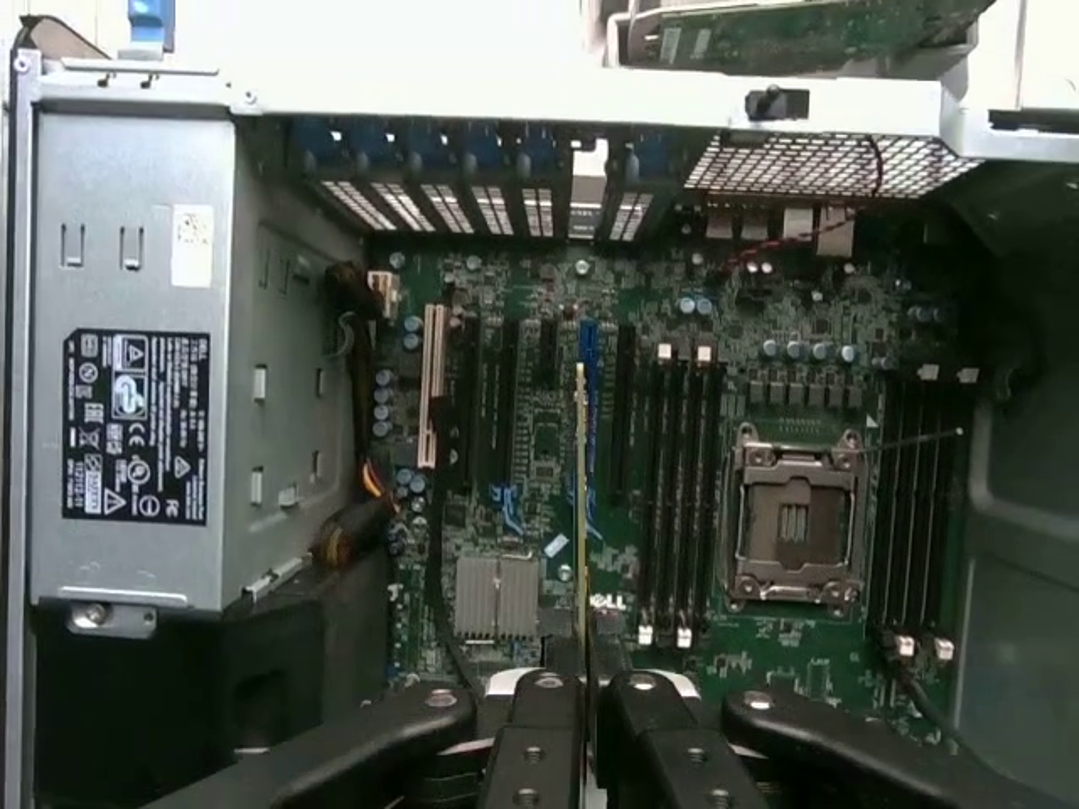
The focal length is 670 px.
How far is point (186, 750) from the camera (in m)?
0.223
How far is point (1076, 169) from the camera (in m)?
0.220
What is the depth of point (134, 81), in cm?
21.0
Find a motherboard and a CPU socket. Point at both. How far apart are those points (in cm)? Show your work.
Motherboard: at (778, 413), depth ≈ 35.6 cm
CPU socket: at (799, 498), depth ≈ 35.3 cm
Gap in the image plane ≈ 4.6 cm
Depth gap = 35.6 - 35.3 = 0.3 cm
Total distance = √(gap in the image plane² + depth gap²) = √(4.6² + 0.3²) = 4.6 cm
